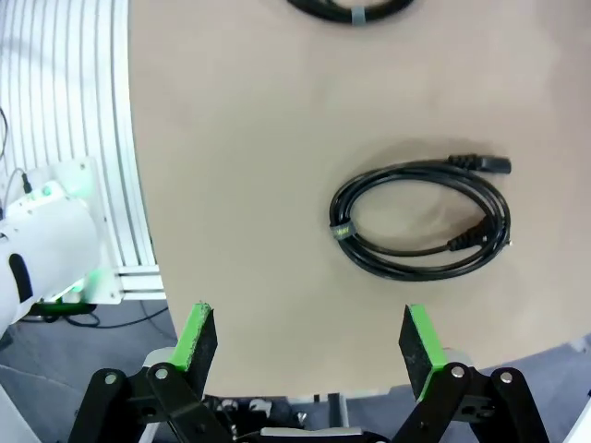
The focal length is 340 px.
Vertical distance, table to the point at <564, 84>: 0.0 centimetres
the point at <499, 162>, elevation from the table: 1.9 centimetres
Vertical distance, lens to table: 29.4 centimetres
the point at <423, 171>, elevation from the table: 2.6 centimetres
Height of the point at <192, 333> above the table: 19.3 centimetres
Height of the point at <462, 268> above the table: 3.6 centimetres
